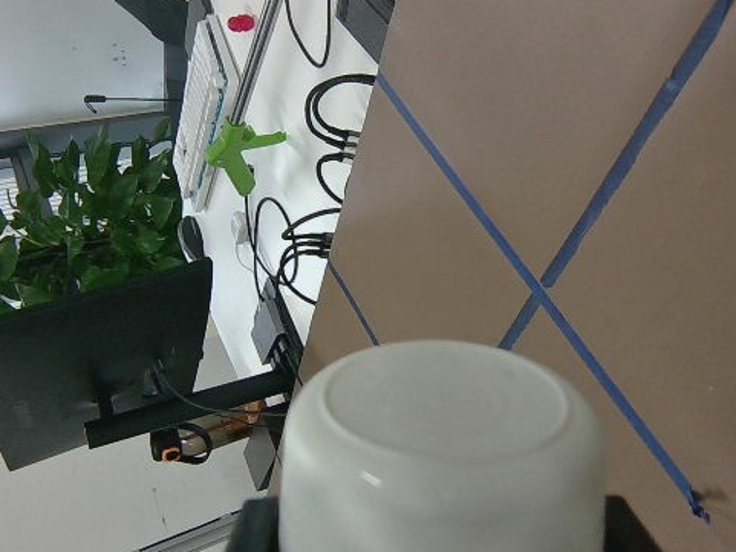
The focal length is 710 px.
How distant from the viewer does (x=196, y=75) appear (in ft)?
3.82

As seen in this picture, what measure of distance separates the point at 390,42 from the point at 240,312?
0.89 meters

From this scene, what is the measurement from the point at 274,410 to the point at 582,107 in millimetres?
896

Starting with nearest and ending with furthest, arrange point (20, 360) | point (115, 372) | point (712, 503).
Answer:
point (712, 503)
point (20, 360)
point (115, 372)

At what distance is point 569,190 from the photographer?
42.6cm

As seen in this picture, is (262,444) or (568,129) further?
(262,444)

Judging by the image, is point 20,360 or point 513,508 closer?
point 513,508

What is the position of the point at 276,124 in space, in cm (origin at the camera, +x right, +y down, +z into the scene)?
(-12.8, -21.2, 99.7)

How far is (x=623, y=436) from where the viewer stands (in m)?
0.44

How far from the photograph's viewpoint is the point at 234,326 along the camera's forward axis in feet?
4.68

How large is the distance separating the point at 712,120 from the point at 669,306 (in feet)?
0.34

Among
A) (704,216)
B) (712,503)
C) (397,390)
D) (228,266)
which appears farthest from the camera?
(228,266)

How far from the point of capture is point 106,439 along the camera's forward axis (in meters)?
1.05

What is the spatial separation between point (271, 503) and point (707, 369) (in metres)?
0.29

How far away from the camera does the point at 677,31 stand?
338mm

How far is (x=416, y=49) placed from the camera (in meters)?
0.53

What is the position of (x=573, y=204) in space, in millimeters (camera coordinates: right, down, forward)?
(123, -43, 427)

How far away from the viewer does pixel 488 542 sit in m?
0.10

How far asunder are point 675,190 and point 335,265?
1.443ft

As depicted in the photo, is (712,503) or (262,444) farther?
(262,444)

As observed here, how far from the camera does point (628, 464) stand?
1.436 feet

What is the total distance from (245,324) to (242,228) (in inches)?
8.95

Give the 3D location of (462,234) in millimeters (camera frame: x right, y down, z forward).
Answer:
(71, -31, 535)
